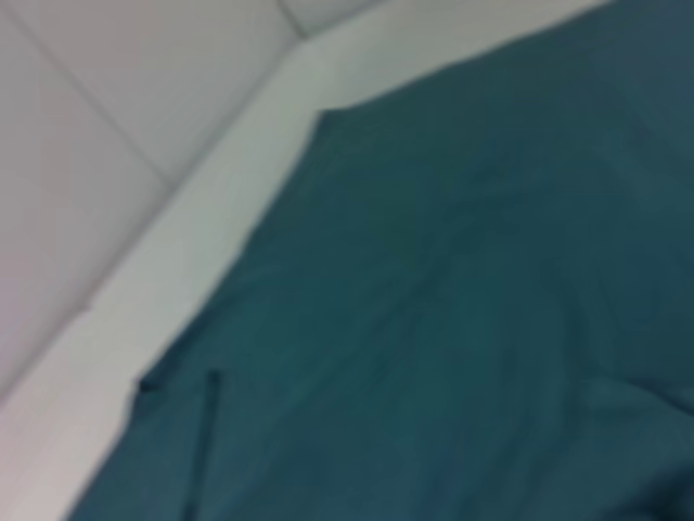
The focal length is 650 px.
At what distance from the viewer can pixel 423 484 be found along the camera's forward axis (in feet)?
1.093

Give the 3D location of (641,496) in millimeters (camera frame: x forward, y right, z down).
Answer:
(263, 114, 93)

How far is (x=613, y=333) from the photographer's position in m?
0.329

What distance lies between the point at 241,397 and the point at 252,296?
0.123 metres

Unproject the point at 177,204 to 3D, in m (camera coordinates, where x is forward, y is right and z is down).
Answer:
(0.903, -0.241, -0.080)

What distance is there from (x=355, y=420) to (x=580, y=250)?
16.7cm

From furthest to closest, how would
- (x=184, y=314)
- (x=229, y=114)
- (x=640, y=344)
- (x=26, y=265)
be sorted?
(x=229, y=114)
(x=26, y=265)
(x=184, y=314)
(x=640, y=344)

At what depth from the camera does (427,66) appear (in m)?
0.729

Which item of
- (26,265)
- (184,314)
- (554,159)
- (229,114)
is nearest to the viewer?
(554,159)

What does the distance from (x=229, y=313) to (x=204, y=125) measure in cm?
51.7

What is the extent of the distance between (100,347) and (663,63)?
23.45 inches

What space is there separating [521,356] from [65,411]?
0.488 meters

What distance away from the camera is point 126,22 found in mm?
923

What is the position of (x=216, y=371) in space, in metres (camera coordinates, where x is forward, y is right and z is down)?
(0.526, -0.109, 0.087)

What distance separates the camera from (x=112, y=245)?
90.7 centimetres

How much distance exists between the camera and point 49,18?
84.6cm

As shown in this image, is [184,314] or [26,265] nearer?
[184,314]

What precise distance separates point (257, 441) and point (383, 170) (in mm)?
282

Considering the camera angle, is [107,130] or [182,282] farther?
[107,130]

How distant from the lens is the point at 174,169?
0.979m

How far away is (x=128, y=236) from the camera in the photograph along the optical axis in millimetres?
925

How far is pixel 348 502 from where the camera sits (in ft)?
1.161
